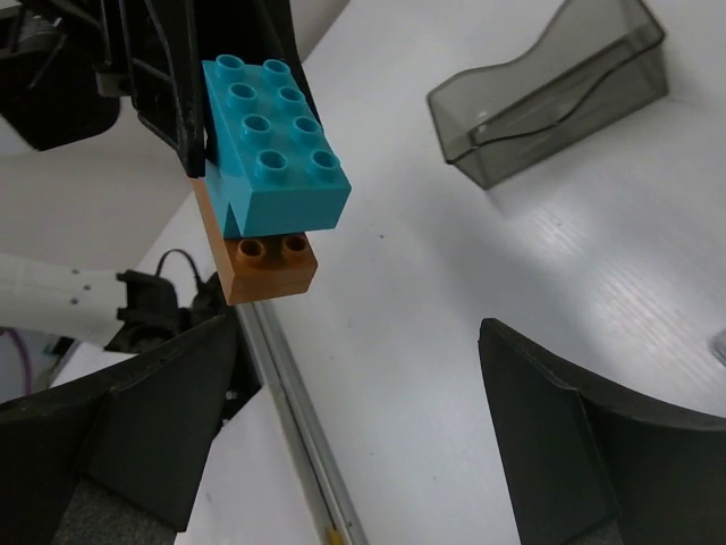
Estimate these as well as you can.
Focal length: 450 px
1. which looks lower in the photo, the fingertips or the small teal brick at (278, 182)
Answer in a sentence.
The fingertips are lower in the photo.
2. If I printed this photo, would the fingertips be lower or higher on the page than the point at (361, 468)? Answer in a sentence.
In the photo, the fingertips appear higher than the point at (361, 468).
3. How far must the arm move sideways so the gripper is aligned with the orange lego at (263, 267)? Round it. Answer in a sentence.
The horizontal offset in the image from the tool tip to the orange lego at (263, 267) is 0.03 m left.
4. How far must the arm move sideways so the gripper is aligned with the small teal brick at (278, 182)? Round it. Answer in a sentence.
The horizontal offset in the image from the tool tip to the small teal brick at (278, 182) is 0.02 m left.
